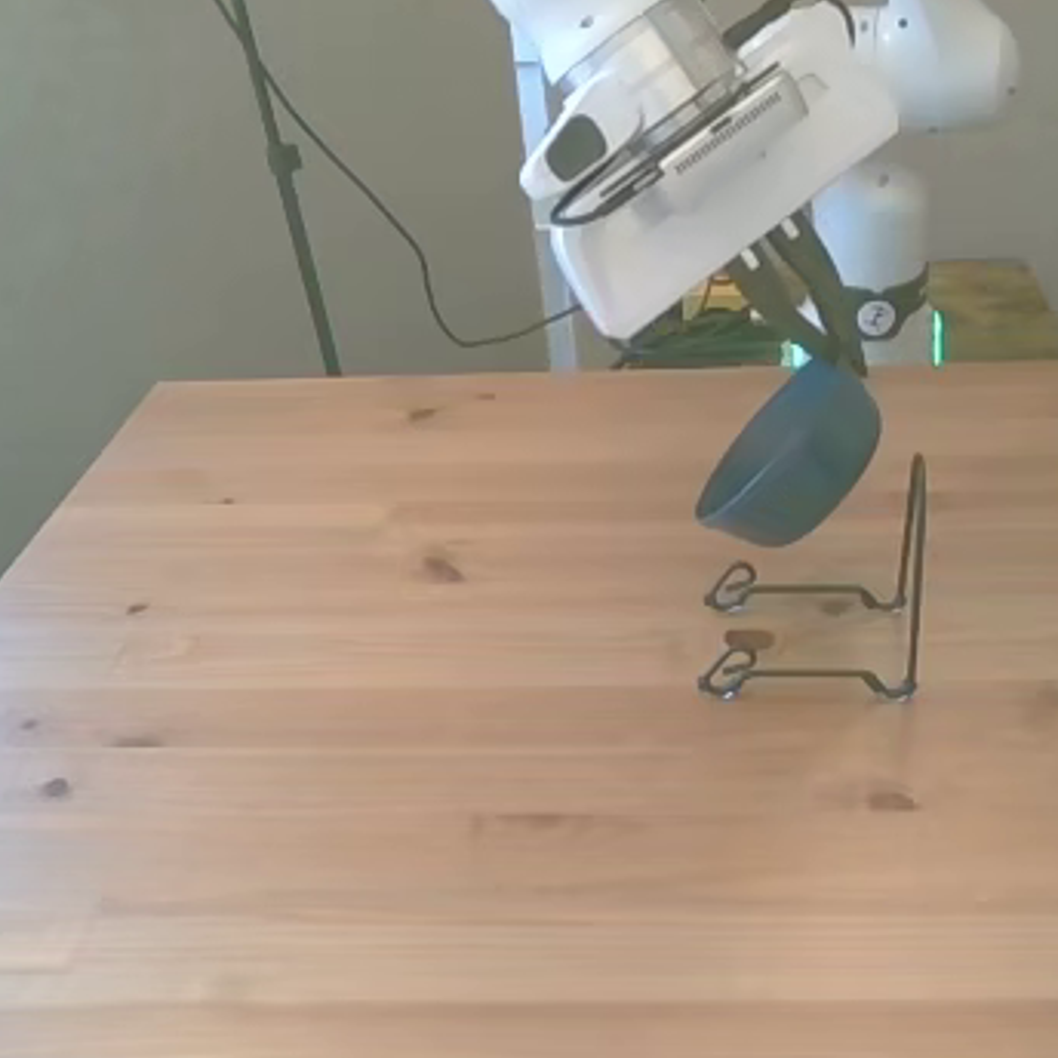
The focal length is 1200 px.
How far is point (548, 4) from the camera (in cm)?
58.5
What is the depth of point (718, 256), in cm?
63.8
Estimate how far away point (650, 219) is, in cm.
62.7
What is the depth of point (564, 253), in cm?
61.5
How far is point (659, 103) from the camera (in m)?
0.59
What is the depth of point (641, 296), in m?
0.63
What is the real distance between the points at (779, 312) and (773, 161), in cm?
8.0
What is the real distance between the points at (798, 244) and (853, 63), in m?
0.10
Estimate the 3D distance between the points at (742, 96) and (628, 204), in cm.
8.1
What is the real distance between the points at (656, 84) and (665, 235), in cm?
7.7
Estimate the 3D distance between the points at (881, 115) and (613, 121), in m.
0.15
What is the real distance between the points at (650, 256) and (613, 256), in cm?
1.9
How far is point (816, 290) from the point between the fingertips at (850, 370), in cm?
5.3
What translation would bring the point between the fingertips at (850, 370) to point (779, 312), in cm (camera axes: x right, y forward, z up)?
-4.2, -2.6, 3.0
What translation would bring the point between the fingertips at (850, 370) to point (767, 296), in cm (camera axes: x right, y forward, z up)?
-4.9, -2.9, 3.8
